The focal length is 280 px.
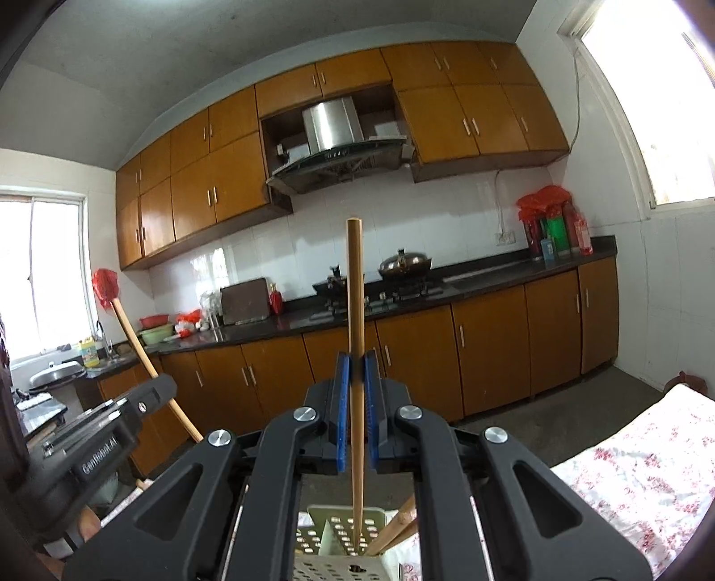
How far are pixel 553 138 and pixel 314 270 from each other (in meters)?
1.894

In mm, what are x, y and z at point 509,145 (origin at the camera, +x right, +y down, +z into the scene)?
(917, -873, 1307)

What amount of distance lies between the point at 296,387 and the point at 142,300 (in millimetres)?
1799

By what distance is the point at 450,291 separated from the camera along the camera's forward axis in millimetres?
1333

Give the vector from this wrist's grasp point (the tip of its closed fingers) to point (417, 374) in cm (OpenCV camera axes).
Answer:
(29.8, 38.1, 117.9)

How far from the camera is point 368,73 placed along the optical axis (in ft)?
4.437

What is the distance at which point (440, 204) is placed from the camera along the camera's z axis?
174.6 centimetres

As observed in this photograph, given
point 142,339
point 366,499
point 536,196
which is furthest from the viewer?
point 142,339

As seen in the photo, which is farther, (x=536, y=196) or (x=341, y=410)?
(x=536, y=196)

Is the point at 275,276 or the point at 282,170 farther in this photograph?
the point at 275,276

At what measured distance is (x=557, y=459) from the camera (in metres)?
0.781

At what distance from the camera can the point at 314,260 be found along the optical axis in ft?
6.183

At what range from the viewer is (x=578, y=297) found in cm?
115.1

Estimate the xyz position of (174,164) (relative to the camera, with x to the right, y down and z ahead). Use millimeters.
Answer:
(-1359, -942, 1567)

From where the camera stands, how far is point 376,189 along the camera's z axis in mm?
1790

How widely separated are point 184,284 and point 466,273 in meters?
2.256

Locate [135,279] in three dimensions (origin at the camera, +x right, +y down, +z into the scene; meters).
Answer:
(-2.020, -0.106, 1.922)

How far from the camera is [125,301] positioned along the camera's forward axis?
1757 millimetres

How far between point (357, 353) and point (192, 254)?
2389mm

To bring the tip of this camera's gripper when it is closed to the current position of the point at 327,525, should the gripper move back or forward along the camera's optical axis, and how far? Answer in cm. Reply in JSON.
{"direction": "forward", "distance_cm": 7.2}

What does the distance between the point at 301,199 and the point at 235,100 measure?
919mm

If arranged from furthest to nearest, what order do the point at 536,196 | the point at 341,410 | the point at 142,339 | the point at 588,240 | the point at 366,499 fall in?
the point at 142,339 → the point at 536,196 → the point at 588,240 → the point at 366,499 → the point at 341,410

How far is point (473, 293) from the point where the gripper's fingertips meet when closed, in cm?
123.4

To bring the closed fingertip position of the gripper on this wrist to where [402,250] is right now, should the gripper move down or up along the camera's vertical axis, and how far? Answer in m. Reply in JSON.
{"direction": "up", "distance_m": 0.263}

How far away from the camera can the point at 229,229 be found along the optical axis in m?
1.786

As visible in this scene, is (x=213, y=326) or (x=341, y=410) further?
(x=213, y=326)

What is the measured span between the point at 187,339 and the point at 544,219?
8.565 ft
